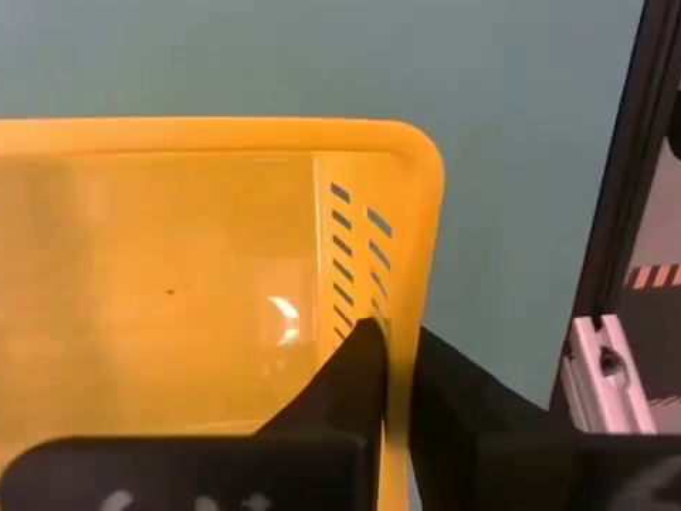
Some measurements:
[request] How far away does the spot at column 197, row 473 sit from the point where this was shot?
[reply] about 3.4 centimeters
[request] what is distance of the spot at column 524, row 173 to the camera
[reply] about 16.2 centimeters
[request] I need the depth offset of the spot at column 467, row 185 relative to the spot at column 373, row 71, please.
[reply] about 2.1 centimeters
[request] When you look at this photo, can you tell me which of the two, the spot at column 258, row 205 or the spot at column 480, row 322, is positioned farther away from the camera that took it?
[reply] the spot at column 480, row 322
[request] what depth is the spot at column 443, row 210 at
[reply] about 15.9 centimeters
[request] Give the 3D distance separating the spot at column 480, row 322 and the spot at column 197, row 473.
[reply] about 16.2 centimeters
